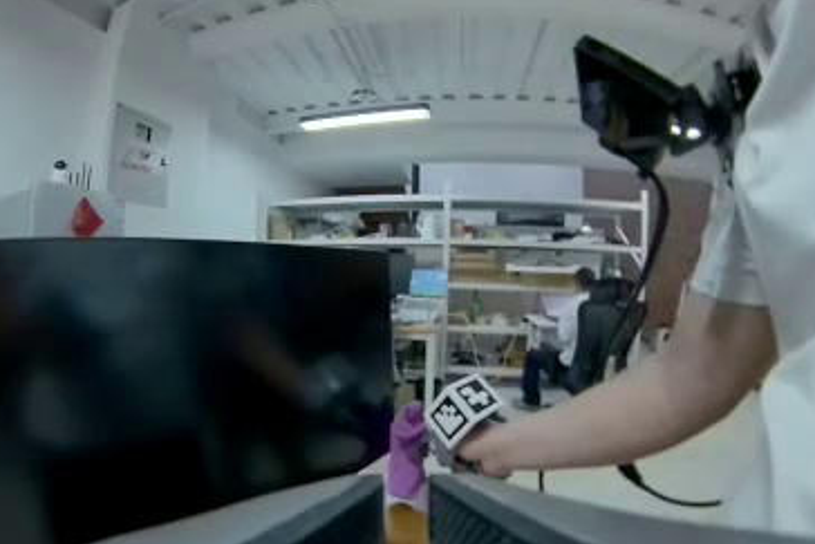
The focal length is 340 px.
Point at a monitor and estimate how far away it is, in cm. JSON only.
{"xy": [86, 392], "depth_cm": 23.0}
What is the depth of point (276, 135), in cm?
339.6
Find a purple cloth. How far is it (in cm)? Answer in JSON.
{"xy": [408, 428], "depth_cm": 58.1}
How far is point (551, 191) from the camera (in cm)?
412.4
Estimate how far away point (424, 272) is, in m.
2.60
